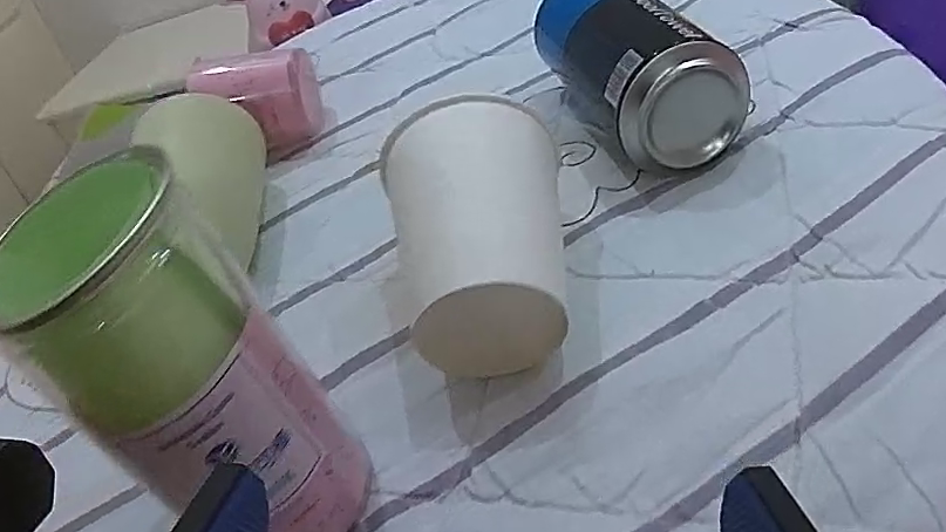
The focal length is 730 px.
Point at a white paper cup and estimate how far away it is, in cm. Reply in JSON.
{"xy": [468, 171], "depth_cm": 24.5}
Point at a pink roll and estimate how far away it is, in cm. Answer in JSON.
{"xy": [272, 87], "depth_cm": 38.7}
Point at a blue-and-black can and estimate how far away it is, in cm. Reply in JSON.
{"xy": [664, 87], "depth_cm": 27.2}
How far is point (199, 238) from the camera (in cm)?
17.2
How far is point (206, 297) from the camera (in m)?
0.170
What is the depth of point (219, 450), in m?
0.180
